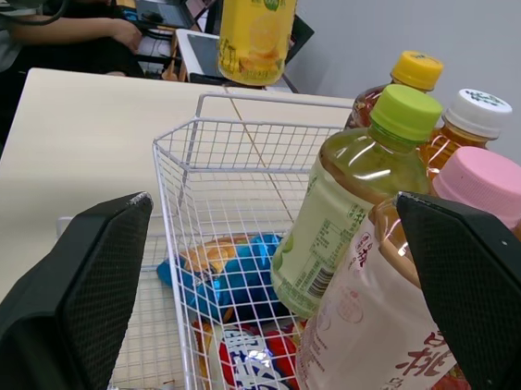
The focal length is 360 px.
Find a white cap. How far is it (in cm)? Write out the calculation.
Location: (476, 112)
Opposite edges: (454, 100), (503, 125)
Span in the image = sqrt((503 - 454)^2 + (125 - 100)^2) = 55 px
Real span: about 2.8 cm
Depth = focal length * real span / span in the image = 360 * 2.8 / 55 = 18.3 cm
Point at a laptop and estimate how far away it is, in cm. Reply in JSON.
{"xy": [178, 16], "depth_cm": 158.5}
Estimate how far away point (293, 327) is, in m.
0.304
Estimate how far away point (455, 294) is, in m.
0.076
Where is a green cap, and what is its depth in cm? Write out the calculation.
Location: (406, 112)
Opposite edges: (379, 99), (434, 126)
Span in the image = sqrt((434 - 379)^2 + (126 - 99)^2) = 61 px
Real span: about 2.9 cm
Depth = focal length * real span / span in the image = 360 * 2.9 / 61 = 17.1 cm
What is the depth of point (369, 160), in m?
0.183
